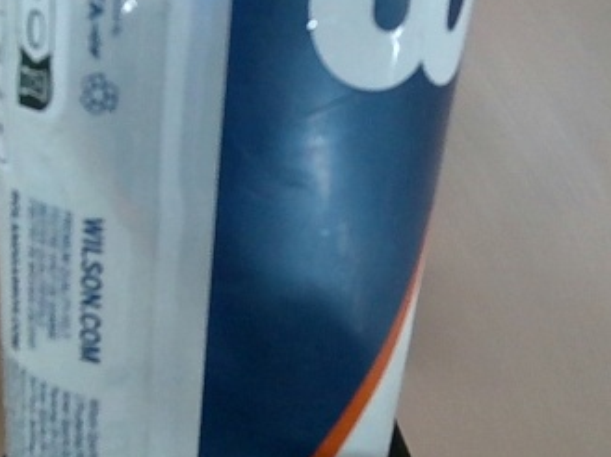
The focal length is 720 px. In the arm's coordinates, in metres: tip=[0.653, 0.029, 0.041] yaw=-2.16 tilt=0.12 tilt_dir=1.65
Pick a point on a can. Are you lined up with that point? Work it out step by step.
Can: pixel (238, 149)
Where the gripper would land: (235, 352)
Gap right in the picture ≈ 0.015 m
Gap up in the picture ≈ 0.076 m
Picture right, in the arm's axes = (cos(yaw), sin(yaw)) = (cos(-2.16), sin(-2.16)) = (-0.556, -0.831)
Picture up, in the arm's axes = (-sin(yaw), cos(yaw)) = (0.831, -0.556)
Move = gap right · picture right + gap up · picture up = 0.015 · (-0.556, -0.831) + 0.076 · (0.831, -0.556) = (0.055, -0.055) m
Target = tip + move = (0.653, 0.029) + (0.055, -0.055) = (0.708, -0.026) m
Distance to move = √(0.055² + (-0.055)²) = 0.078 m
Lined up (within 0.02 m)? 0.078 ≥ 0.02, so no
